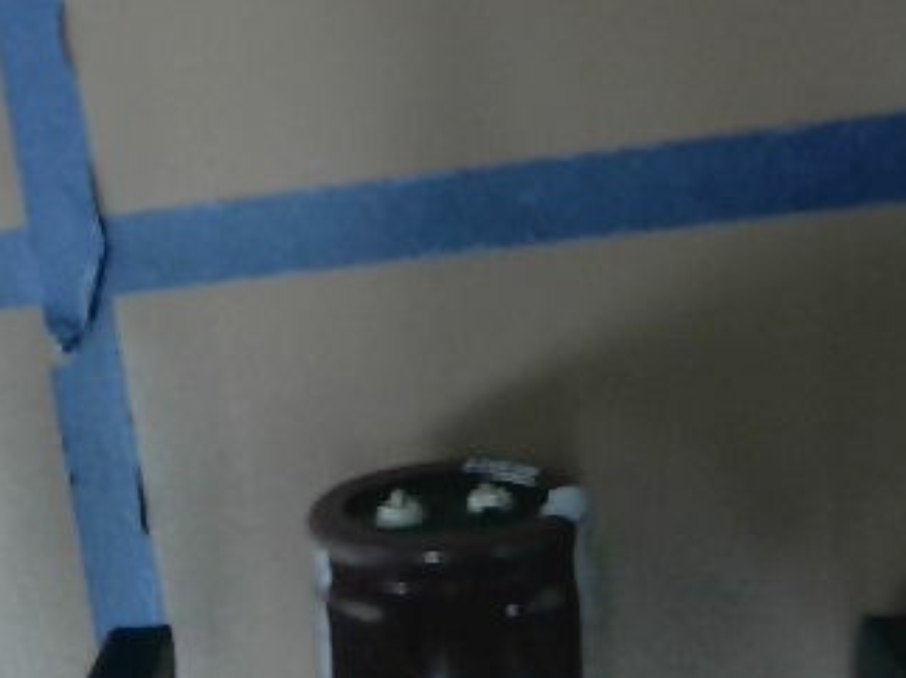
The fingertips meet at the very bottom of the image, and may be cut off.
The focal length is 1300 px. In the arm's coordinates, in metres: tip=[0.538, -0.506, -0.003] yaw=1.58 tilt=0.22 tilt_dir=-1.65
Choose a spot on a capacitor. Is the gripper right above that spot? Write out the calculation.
Capacitor: pixel (445, 561)
Going straight down, the gripper lands at: (507, 668)
Gap right in the picture ≈ -0.002 m
Gap up in the picture ≈ 0.024 m
Picture right, in the arm's axes = (cos(yaw), sin(yaw)) = (cos(1.58), sin(1.58)) = (-0.009, 1.000)
Picture up, in the arm's axes = (-sin(yaw), cos(yaw)) = (-1.000, -0.009)
Move = gap right × picture right + gap up × picture up = -0.002 × (-0.009, 1.000) + 0.024 × (-1.000, -0.009) = (-0.024, -0.002) m
New position = tip + move = (0.538, -0.506) + (-0.024, -0.002) = (0.514, -0.508) m
Length of the move = √((-0.024)² + (-0.002)²) = 0.024 m
Lined up (within 0.02 m)? 0.024 ≥ 0.02, so no
